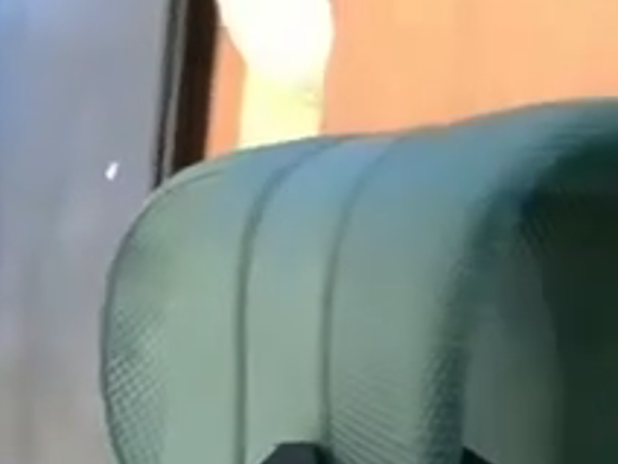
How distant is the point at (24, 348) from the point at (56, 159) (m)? 0.52 m
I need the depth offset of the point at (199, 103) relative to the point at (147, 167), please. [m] -1.71 m
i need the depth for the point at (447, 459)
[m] 0.09 m
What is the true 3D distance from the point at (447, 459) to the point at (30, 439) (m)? 2.53 m
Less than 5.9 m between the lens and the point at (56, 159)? Yes
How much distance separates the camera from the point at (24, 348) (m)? 2.53 m
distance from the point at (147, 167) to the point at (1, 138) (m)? 0.82 m
